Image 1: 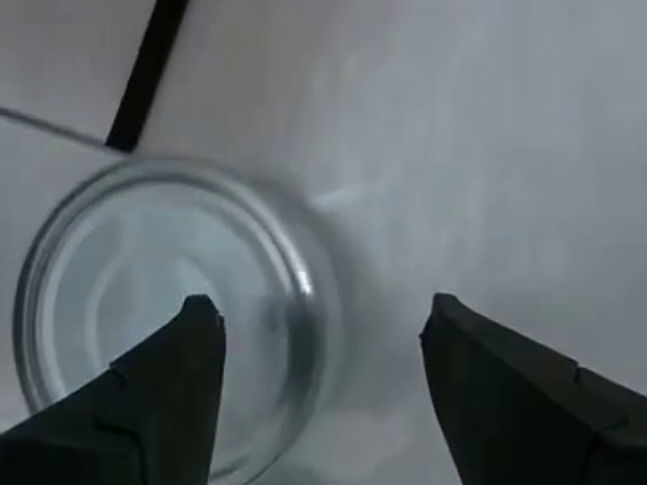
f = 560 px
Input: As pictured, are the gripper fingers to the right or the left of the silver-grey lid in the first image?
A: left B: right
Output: B
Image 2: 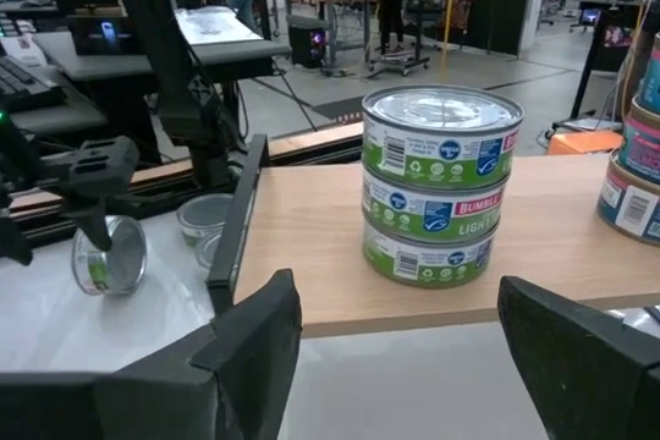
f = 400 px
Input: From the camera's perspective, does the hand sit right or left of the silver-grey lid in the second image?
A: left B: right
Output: A
